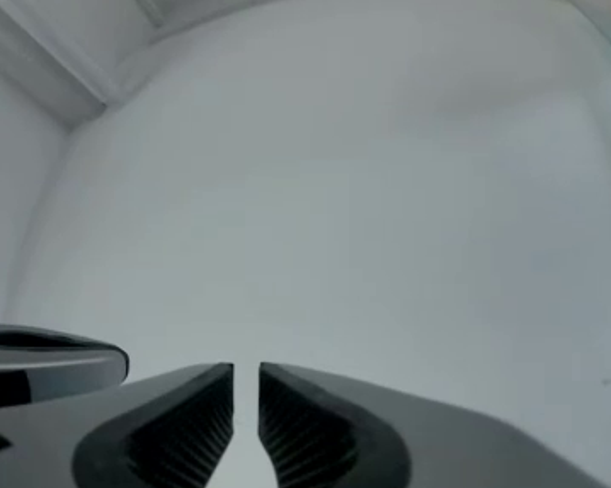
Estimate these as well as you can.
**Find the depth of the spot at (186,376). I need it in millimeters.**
Approximately 85mm

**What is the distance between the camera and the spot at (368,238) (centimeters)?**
Approximately 51.9cm

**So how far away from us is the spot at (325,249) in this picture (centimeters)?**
Approximately 52.9cm

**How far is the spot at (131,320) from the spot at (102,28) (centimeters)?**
Approximately 192.1cm

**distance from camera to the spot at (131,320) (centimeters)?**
Approximately 55.3cm

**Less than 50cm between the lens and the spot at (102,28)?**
No

